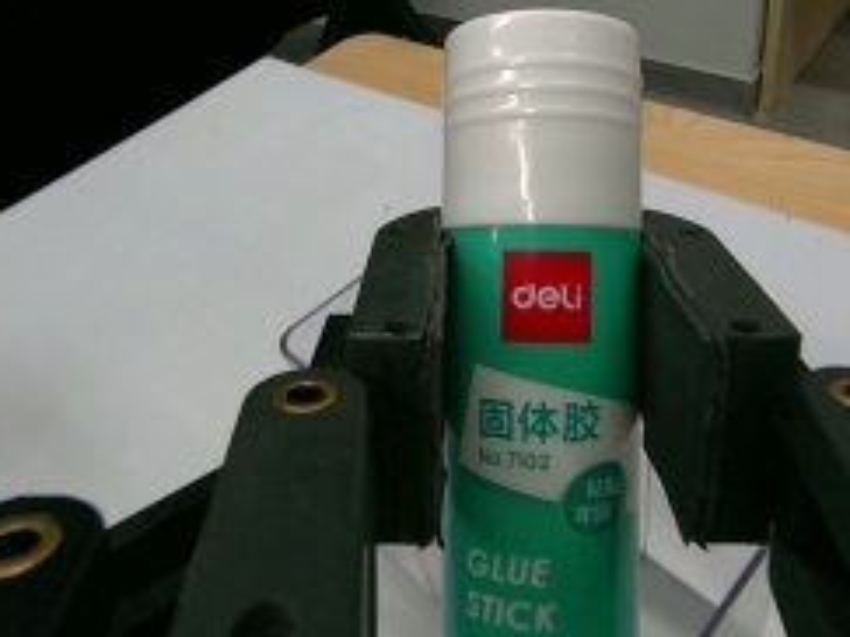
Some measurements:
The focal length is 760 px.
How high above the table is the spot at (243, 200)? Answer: 0 millimeters
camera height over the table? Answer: 253 millimeters
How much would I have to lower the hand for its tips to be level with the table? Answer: 175 millimeters
